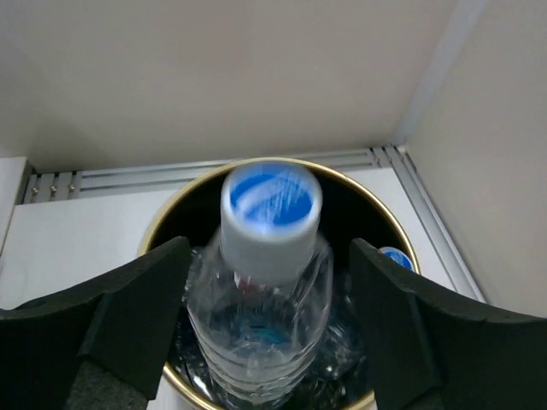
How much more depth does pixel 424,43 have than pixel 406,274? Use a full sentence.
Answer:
Relative to the camera, pixel 424,43 is deeper than pixel 406,274 by 47.5 centimeters.
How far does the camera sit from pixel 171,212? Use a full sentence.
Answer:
Seen from the camera, pixel 171,212 lies at a depth of 28.0 centimeters.
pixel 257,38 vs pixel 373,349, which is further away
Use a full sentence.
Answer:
Checking pixel 257,38 against pixel 373,349, the farther from the camera turns out to be pixel 257,38.
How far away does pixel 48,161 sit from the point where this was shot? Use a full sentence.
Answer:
Relative to the camera, pixel 48,161 sits at a depth of 60.6 centimeters.
